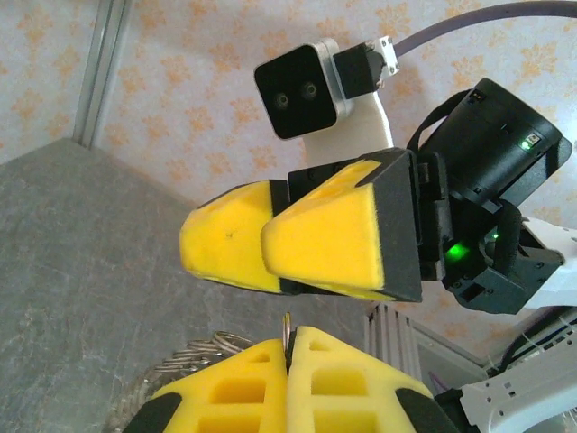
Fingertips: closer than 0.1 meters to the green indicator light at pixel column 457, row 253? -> No
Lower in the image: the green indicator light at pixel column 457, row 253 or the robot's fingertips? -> The robot's fingertips
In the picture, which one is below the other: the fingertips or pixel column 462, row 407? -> Pixel column 462, row 407
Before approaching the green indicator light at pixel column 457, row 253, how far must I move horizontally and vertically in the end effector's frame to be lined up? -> 0.118 meters right and 0.059 meters down
